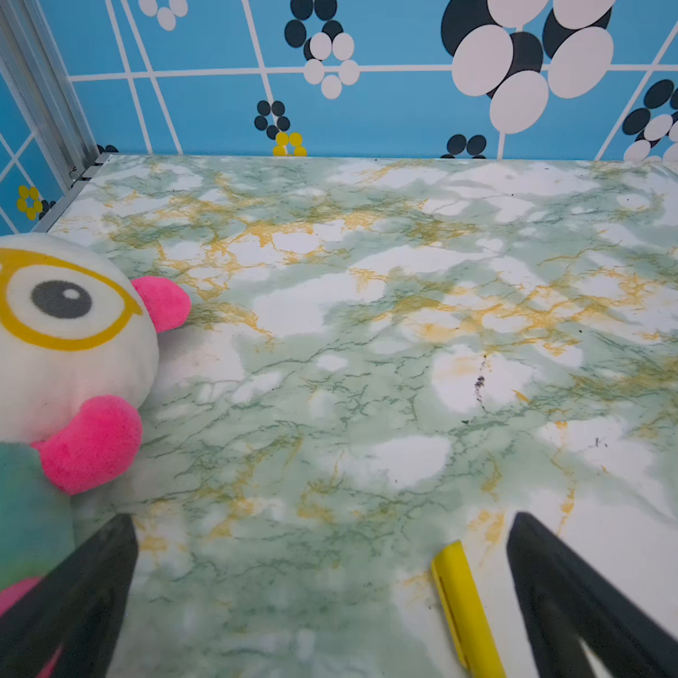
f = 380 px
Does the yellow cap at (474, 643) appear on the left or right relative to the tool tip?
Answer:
right
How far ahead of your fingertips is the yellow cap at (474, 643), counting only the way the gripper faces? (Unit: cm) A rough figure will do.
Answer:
roughly 1 cm
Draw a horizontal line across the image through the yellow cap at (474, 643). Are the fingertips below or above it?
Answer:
above
